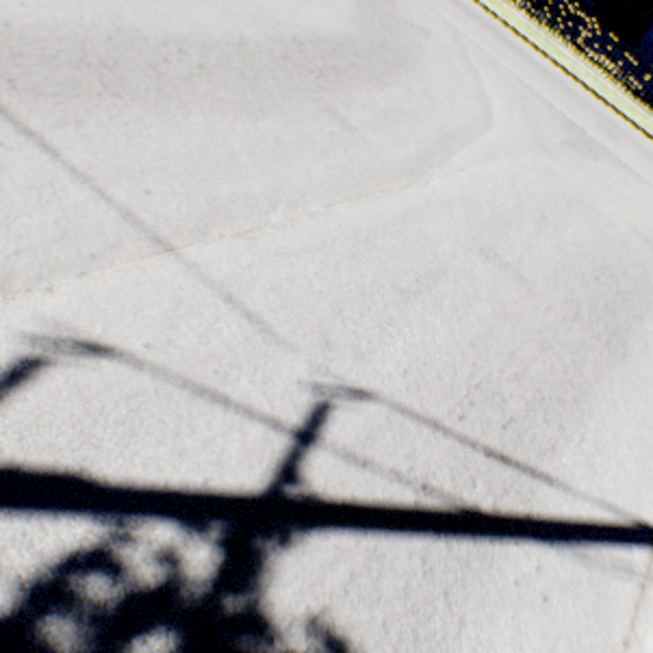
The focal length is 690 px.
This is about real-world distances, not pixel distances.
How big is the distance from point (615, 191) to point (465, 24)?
658 cm

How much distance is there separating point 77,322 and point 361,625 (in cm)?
235

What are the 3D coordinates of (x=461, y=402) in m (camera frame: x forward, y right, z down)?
(5.53, 1.09, 0.58)

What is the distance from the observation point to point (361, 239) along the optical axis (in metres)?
6.53

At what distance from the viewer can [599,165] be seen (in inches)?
496

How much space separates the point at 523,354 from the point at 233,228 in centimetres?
292

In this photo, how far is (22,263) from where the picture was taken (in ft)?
14.8

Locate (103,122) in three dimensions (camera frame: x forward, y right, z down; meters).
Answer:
(5.93, -1.81, -1.72)

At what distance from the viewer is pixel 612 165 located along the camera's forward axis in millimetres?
13102

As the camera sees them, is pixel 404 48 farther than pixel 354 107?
Yes

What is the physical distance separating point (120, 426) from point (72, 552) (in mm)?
725

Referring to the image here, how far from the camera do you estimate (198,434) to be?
423cm

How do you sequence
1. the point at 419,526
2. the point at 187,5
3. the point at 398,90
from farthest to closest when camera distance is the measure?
the point at 398,90, the point at 187,5, the point at 419,526

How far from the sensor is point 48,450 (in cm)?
378

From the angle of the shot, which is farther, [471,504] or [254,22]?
[254,22]

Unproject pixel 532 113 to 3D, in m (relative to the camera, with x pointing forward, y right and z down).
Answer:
(12.89, 4.09, -4.22)

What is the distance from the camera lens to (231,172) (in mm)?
6298

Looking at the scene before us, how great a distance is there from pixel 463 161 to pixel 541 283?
7.83ft

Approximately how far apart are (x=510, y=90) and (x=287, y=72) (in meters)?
6.69

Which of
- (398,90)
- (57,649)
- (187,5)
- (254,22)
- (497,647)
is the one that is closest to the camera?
(57,649)

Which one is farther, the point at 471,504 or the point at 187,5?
the point at 187,5

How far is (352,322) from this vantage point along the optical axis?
18.3 feet

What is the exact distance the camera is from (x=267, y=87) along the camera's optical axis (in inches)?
312
